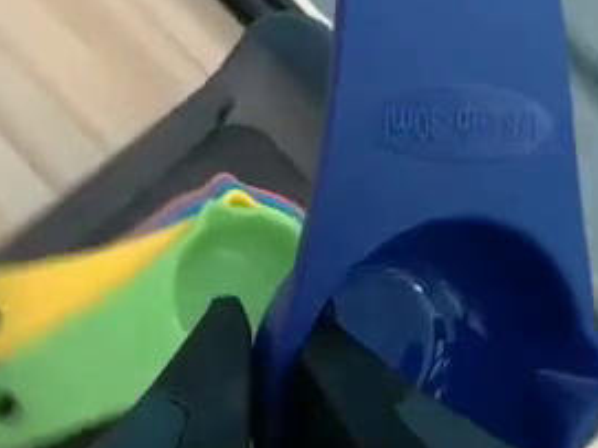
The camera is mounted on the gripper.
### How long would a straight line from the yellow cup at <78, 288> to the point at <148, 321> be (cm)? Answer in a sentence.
Taking depth into account, the yellow cup at <78, 288> and the point at <148, 321> are 2.7cm apart.

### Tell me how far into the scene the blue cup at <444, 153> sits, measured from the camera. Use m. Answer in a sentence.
Relative to the camera, the blue cup at <444, 153> sits at a depth of 0.097m.

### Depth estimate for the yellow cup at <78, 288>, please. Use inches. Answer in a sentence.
Along the camera's viewing axis, the yellow cup at <78, 288> is 9.4in out.

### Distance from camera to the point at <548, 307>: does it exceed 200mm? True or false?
False.

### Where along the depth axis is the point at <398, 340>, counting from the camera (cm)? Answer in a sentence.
From the viewpoint of this photo, the point at <398, 340> is 11.6cm away.

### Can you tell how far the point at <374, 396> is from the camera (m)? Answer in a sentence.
The distance between the lens and the point at <374, 396> is 0.075m.

